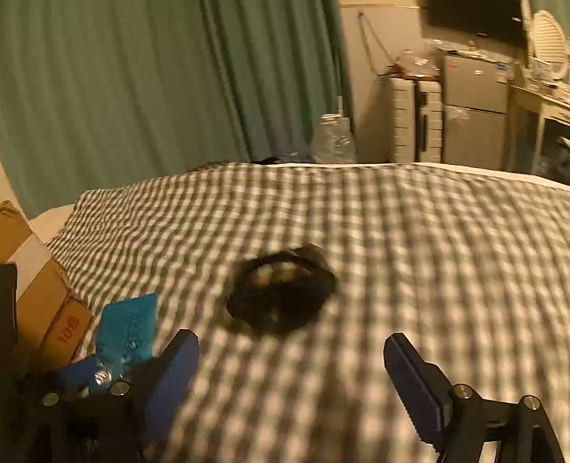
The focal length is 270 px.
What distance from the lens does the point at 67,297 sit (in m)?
0.18

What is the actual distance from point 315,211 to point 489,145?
1544 millimetres

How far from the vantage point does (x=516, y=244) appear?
0.17 meters

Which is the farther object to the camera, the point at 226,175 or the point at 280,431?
the point at 226,175

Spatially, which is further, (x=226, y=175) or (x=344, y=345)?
(x=226, y=175)

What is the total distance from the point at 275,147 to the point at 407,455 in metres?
2.08

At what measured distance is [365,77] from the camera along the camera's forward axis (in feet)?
4.99

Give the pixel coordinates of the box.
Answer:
(45, 317)

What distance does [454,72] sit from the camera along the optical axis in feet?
3.37

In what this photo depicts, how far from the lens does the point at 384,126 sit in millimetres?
1658

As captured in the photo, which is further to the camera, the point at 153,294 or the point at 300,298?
the point at 153,294

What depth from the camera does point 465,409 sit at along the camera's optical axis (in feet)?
0.17

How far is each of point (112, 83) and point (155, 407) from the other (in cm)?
131.7

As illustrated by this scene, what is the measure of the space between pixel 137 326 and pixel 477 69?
5.495 ft

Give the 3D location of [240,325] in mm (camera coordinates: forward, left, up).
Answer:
(182, 32, -66)

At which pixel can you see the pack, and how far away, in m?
(128, 330), 0.183 m

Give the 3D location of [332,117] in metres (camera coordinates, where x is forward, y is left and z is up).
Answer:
(1.309, -0.239, 0.597)

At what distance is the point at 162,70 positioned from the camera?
1.25m

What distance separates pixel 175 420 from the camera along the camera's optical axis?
128 millimetres
